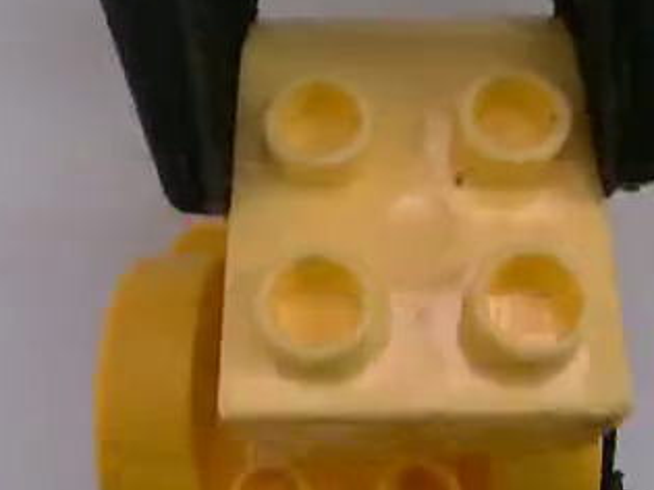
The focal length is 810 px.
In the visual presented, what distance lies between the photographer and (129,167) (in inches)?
5.87

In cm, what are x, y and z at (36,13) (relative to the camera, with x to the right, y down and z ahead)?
(-6.2, -5.0, 17.5)

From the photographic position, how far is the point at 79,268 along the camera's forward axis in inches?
5.40

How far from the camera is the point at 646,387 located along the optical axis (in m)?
0.119

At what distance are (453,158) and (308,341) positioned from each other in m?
0.020

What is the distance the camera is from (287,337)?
0.206 ft

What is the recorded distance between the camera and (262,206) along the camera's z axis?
2.74 inches

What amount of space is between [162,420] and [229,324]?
0.90 inches

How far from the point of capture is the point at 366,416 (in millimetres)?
63

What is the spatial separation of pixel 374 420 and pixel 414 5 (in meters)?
0.123

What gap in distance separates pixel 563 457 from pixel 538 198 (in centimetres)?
3.2

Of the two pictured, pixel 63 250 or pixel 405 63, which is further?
pixel 63 250

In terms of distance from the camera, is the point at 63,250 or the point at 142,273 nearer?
the point at 142,273

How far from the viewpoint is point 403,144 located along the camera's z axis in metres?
0.071

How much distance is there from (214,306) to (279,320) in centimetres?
2.6

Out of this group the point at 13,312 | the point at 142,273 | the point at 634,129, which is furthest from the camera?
the point at 13,312

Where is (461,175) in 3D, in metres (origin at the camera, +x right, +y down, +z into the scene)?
(0.012, -0.006, 0.069)

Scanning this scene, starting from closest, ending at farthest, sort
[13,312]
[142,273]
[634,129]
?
[634,129], [142,273], [13,312]

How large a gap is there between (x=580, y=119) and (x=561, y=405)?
0.025m

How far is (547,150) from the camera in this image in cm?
6.6

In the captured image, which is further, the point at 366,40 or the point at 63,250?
the point at 63,250

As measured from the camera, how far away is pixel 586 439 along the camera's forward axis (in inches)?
2.78

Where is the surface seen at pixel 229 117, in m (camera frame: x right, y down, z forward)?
(-0.008, -0.011, 0.070)
